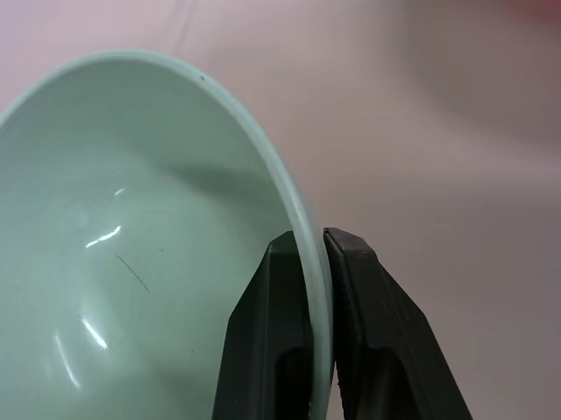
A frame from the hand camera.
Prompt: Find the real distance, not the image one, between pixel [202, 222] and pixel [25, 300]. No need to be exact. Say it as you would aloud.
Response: Eight centimetres.

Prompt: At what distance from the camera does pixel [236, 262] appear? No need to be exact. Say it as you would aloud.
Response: Twelve centimetres.

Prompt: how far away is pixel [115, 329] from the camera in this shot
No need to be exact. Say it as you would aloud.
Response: Fourteen centimetres.

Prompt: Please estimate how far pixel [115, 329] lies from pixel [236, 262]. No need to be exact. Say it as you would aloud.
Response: Six centimetres.

